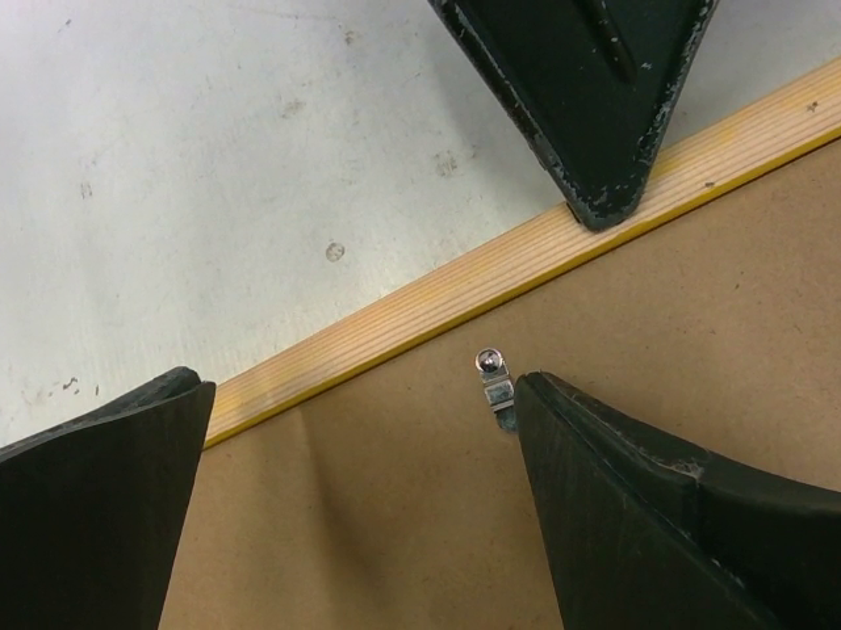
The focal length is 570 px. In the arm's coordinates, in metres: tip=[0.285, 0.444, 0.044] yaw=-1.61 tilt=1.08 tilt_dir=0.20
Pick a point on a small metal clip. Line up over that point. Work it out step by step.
Small metal clip: at (488, 360)
Where the gripper would land: (397, 387)
Error right in the image: about 0.028 m
Error up in the image: about 0.008 m
Image right, in the arm's axes = (cos(yaw), sin(yaw)) = (cos(-1.61), sin(-1.61)) = (-0.039, -0.999)
Image up, in the arm's axes = (-sin(yaw), cos(yaw)) = (0.999, -0.039)
Move = error right * image right + error up * image up = 0.028 * (-0.039, -0.999) + 0.008 * (0.999, -0.039) = (0.007, -0.028) m
Target = tip + move = (0.285, 0.444) + (0.007, -0.028) = (0.292, 0.416) m
Distance to move = sqrt(0.007^2 + (-0.028)^2) = 0.029 m
Lined up before moving (within 0.02 m)? 0.029 >= 0.02, so no
